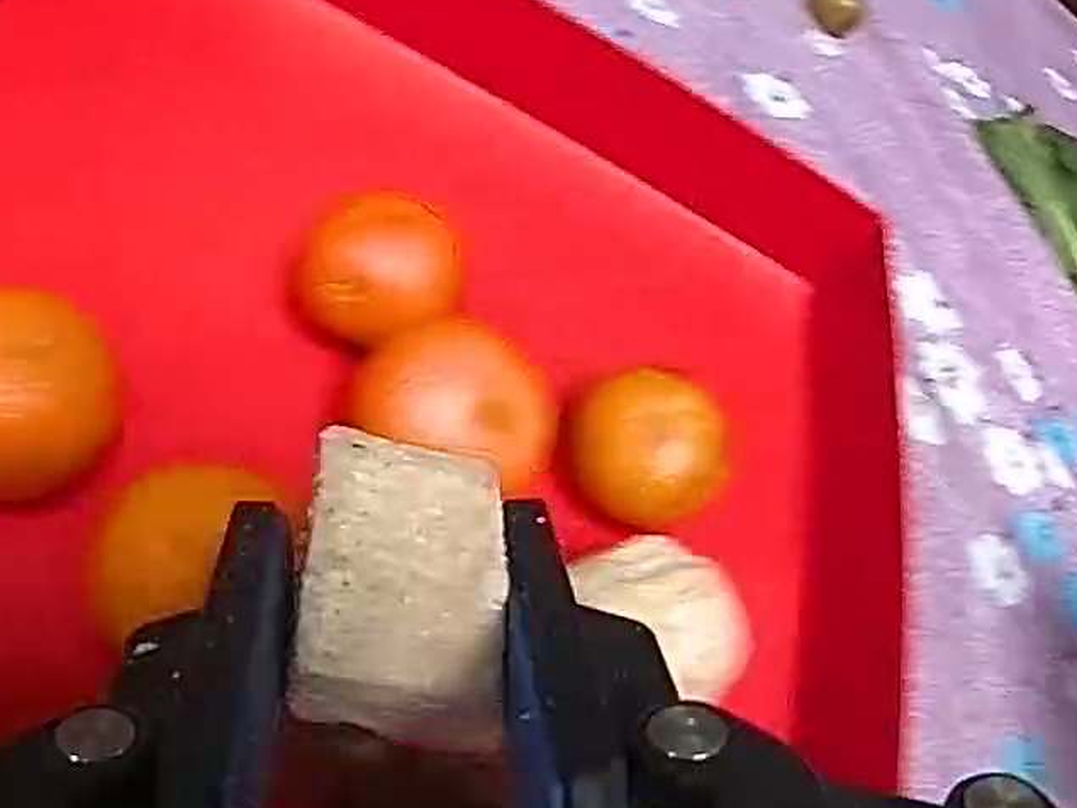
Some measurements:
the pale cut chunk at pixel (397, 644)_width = 2.1 centimetres
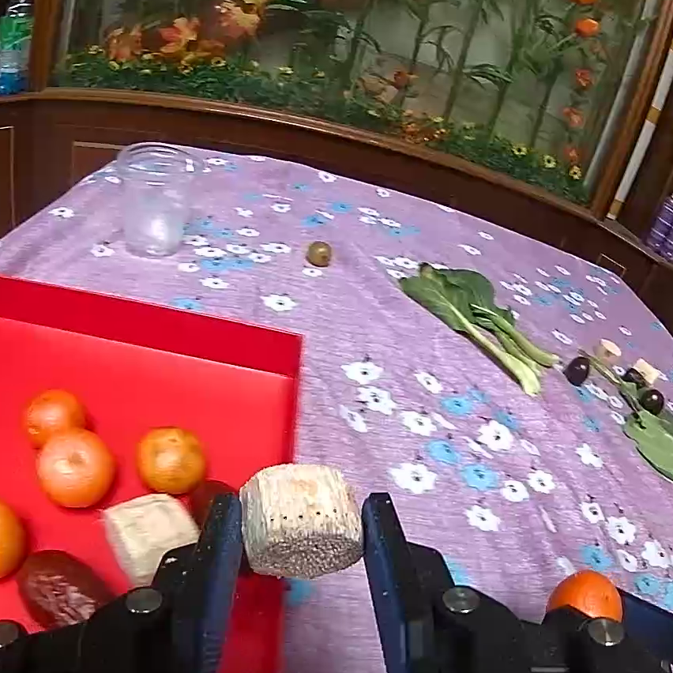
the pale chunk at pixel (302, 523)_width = 2.8 centimetres
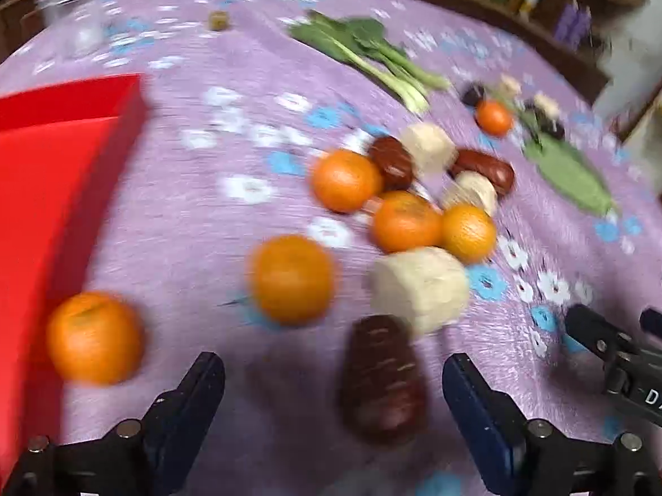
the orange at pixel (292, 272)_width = 3.2 centimetres
